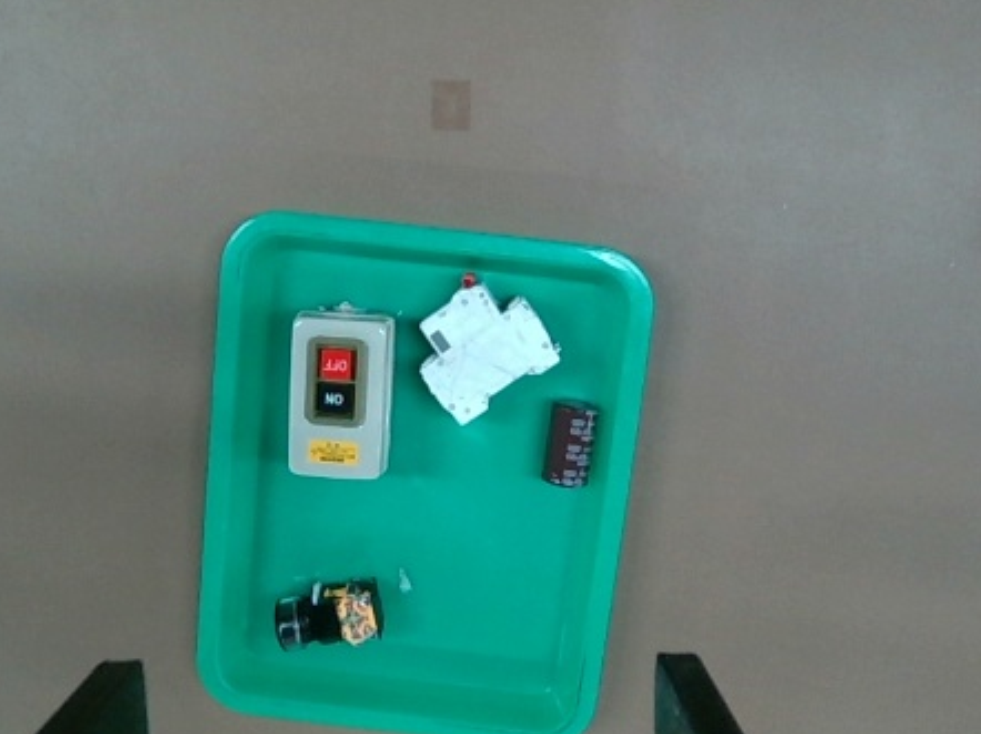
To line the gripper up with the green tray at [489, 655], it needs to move 3 centimeters right.
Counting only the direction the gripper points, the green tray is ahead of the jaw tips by 41 centimeters.
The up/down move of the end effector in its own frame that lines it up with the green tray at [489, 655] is 18 centimeters down.
